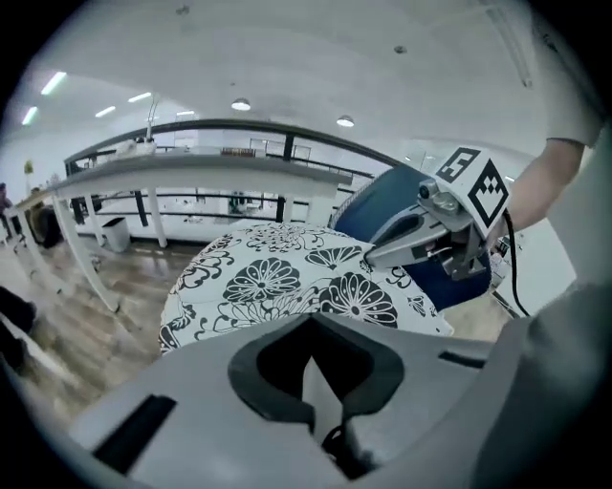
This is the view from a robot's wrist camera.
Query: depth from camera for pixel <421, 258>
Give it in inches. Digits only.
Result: 5.8
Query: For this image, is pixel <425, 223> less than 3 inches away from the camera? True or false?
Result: False.
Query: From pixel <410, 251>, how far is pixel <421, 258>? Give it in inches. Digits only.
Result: 0.7
